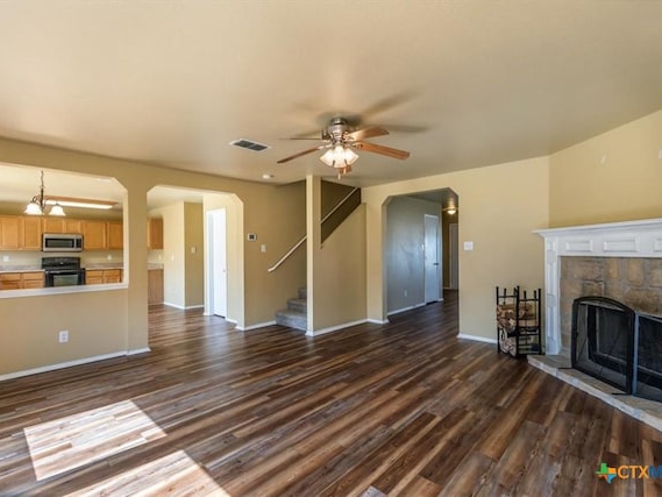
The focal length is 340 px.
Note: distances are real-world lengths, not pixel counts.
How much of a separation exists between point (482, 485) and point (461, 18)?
8.06ft

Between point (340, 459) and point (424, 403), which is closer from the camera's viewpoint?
point (340, 459)

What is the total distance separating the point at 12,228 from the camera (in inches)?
253

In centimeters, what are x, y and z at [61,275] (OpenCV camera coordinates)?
(-513, 51, 624)

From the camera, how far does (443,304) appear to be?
7.84 m

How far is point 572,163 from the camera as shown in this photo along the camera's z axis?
3.79m

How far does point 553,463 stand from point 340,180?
172 inches

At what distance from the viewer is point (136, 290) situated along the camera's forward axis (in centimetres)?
421

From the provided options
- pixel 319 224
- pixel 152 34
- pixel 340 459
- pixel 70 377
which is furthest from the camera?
pixel 319 224

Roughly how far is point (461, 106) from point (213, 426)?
311 cm

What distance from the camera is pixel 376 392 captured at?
3061mm

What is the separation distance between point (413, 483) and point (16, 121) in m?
4.07

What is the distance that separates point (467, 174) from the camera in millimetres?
4892

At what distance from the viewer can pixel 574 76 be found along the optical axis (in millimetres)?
2248

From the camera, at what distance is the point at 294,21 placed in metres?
1.66

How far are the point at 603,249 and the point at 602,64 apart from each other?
1846 mm

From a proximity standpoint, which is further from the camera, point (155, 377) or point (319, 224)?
point (319, 224)

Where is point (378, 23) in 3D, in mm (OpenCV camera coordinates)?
(238, -1132, 1697)

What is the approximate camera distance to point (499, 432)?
241 cm

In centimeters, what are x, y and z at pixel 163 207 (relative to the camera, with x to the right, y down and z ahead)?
(-398, -97, 786)

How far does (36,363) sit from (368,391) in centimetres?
352

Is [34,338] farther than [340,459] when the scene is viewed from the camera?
Yes

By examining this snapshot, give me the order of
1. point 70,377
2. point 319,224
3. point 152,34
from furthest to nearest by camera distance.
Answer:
point 319,224
point 70,377
point 152,34
